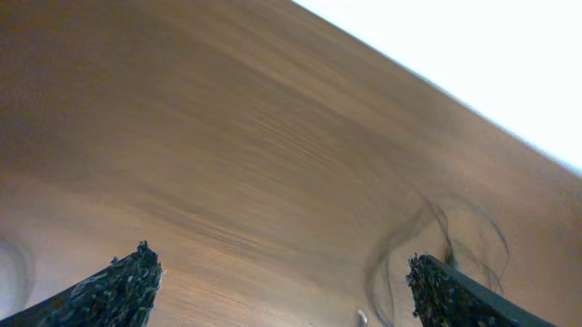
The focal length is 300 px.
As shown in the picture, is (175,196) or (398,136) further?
(398,136)

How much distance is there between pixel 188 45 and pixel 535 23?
1.597 ft

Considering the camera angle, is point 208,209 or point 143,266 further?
point 208,209

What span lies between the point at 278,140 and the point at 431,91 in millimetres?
332

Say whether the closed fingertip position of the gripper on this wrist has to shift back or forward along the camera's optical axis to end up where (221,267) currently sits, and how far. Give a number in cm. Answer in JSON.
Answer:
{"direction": "forward", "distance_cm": 32.1}

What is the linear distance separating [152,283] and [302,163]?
1.280 feet

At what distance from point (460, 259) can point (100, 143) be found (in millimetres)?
619

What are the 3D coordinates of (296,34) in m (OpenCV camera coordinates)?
(0.009, -0.223, 0.509)

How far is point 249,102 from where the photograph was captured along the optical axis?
1.527 ft

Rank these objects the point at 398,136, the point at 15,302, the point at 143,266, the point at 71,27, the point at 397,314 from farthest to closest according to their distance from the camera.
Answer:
the point at 398,136 > the point at 397,314 > the point at 71,27 > the point at 15,302 > the point at 143,266

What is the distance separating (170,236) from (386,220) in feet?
1.130

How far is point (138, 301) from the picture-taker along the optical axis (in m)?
0.084

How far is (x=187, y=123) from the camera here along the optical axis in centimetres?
43.3

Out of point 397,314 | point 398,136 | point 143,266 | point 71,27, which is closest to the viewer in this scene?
point 143,266

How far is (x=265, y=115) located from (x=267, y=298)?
27.6cm

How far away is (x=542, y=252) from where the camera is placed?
0.599m

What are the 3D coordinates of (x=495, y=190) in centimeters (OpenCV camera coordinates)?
(40.8, 5.3, 58.7)

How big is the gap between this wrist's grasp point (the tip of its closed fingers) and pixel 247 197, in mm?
353

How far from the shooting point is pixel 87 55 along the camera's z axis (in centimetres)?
40.7

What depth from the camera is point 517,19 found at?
1.297ft

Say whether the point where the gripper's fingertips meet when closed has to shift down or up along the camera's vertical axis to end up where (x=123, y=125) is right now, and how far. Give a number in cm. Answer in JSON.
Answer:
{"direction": "up", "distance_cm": 8.7}

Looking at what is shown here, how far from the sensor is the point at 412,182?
1.746 feet

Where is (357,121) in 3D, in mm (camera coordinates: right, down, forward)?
(116, -75, 518)

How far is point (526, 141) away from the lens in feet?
2.022

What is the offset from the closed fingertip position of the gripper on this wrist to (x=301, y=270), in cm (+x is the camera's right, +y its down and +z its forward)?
(1.5, 12.8, 35.4)

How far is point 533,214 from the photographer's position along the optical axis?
1.995 ft

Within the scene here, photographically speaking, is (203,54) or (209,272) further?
(203,54)
